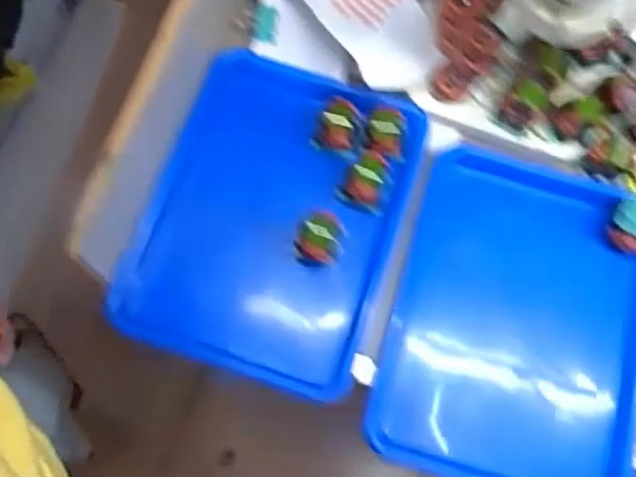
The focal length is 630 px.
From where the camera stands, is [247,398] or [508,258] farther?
[247,398]

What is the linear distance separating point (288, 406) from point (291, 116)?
86.3 centimetres

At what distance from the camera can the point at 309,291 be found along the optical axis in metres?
0.650

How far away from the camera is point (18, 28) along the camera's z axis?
4.796ft

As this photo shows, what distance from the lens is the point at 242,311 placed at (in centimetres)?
63.3

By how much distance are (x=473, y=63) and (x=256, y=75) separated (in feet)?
0.776

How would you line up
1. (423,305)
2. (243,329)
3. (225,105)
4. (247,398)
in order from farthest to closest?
(247,398) > (423,305) > (225,105) > (243,329)

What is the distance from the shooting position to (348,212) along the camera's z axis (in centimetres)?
67.4

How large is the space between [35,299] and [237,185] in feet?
2.980

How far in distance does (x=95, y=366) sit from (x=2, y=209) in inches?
16.11

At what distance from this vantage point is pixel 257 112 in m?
0.706

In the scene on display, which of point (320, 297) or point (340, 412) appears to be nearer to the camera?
point (320, 297)

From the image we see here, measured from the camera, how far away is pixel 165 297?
632 mm

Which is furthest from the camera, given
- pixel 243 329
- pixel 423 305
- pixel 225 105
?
pixel 423 305

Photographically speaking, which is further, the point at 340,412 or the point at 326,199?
the point at 340,412

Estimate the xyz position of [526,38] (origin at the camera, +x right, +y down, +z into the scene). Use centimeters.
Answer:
(23.6, -22.7, 71.6)

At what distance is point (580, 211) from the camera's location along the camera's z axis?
2.240 ft

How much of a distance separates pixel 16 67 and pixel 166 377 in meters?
0.759

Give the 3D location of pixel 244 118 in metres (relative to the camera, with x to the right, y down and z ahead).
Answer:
(-0.082, -0.135, 0.706)

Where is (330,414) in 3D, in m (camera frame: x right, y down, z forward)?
(0.028, 0.388, 1.395)

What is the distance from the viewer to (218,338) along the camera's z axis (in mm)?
611

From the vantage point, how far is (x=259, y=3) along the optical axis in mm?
728

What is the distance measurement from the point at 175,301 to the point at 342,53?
0.346m
